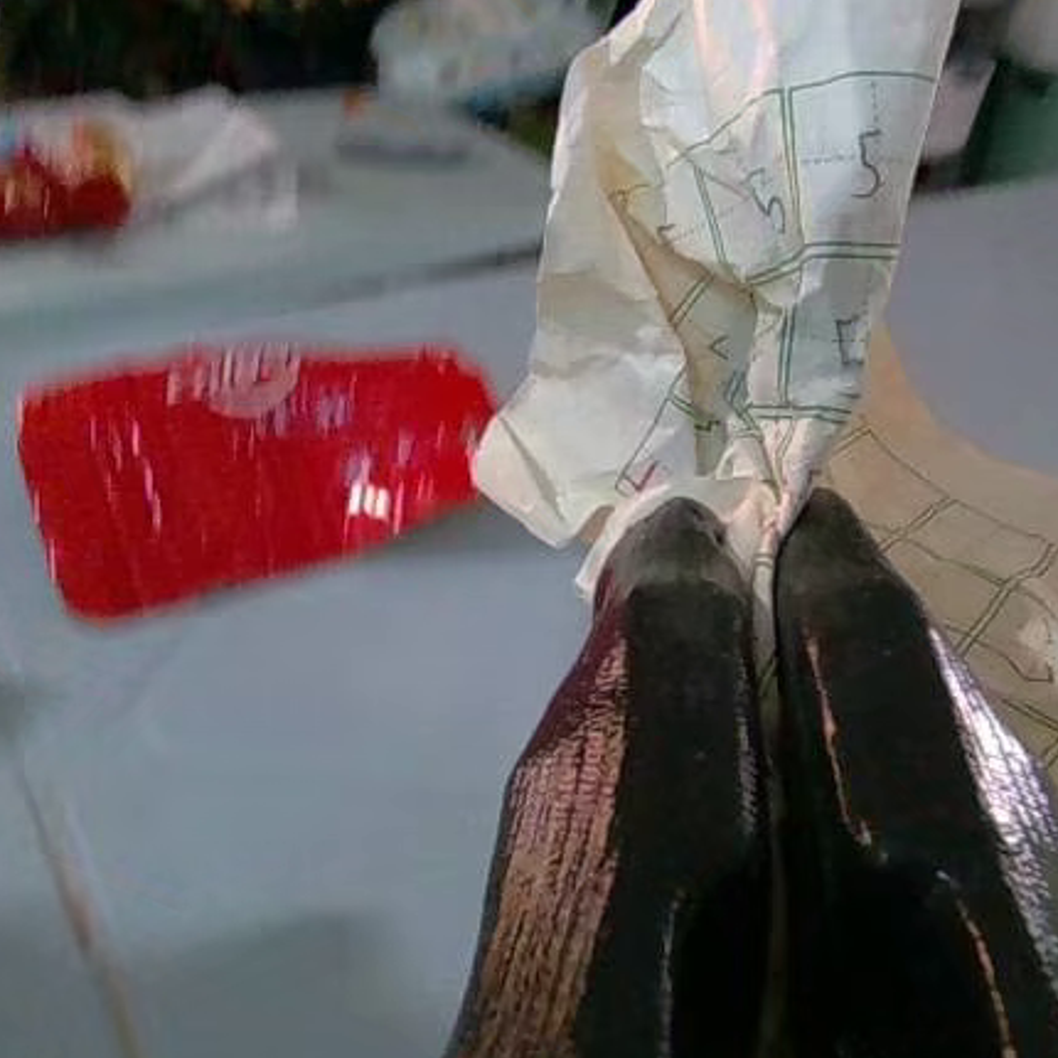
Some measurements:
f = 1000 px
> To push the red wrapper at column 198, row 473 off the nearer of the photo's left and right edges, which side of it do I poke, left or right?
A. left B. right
B
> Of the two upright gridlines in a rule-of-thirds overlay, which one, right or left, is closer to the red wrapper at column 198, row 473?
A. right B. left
B
